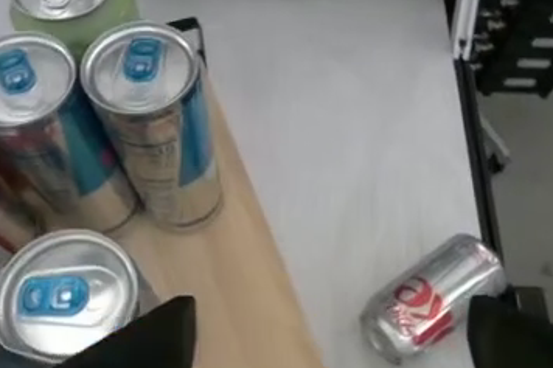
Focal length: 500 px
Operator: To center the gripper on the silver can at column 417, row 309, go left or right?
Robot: right
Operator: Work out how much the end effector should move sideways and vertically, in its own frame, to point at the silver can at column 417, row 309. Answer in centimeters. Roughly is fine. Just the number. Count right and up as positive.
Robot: [10, -14]
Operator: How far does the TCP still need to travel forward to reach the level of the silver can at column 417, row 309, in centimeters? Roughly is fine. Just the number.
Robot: 26
